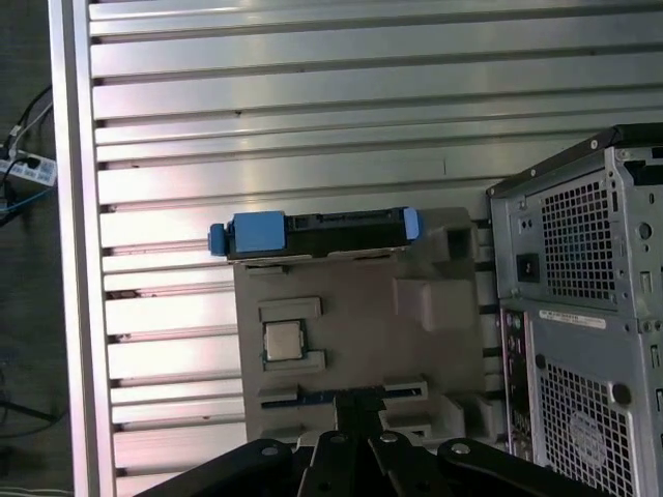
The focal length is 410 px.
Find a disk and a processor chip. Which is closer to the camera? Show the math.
Disk: at (321, 233), depth ≈ 22.4 cm
Processor chip: at (282, 340), depth ≈ 35.8 cm
Depths: 22.4 < 35.8
Closer to the camera: disk
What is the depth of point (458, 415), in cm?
33.6
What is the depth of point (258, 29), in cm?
38.9
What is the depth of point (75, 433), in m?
0.365
